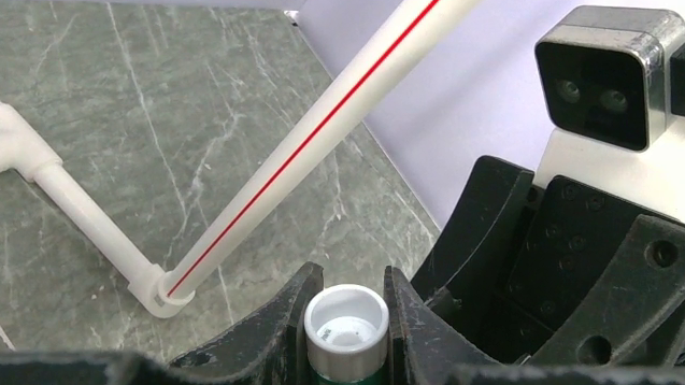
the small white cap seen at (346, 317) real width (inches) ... 0.7
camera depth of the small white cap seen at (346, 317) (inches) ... 4.2
